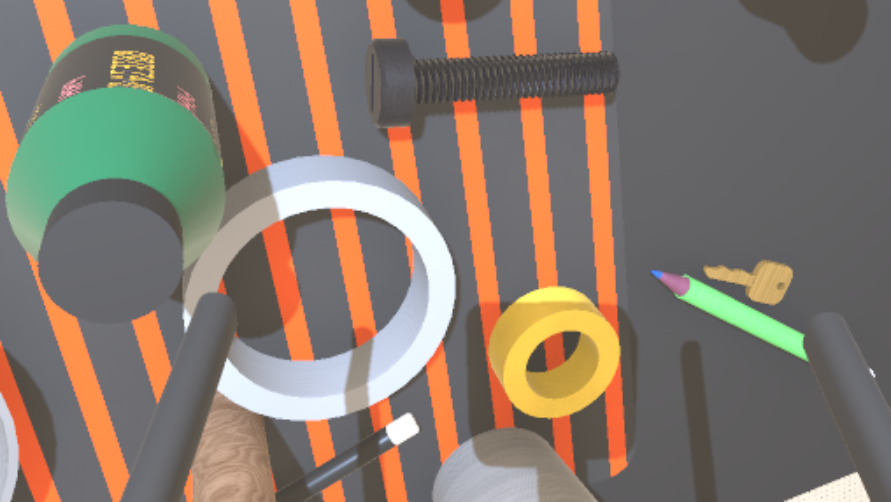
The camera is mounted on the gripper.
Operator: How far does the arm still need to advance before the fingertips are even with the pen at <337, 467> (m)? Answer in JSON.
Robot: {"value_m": 0.124}
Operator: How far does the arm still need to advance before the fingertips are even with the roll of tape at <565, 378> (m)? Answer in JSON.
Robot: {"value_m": 0.156}
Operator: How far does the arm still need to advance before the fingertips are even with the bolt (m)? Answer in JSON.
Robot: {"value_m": 0.154}
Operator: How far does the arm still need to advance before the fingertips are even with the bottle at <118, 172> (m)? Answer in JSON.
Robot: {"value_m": 0.049}
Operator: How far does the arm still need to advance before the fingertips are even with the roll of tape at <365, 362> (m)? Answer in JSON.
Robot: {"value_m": 0.133}
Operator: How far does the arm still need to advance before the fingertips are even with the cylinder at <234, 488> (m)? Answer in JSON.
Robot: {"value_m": 0.072}
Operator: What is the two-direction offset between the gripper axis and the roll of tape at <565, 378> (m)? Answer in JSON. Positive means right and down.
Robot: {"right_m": 0.030, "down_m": 0.168}
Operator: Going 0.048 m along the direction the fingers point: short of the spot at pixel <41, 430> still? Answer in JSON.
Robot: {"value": true}
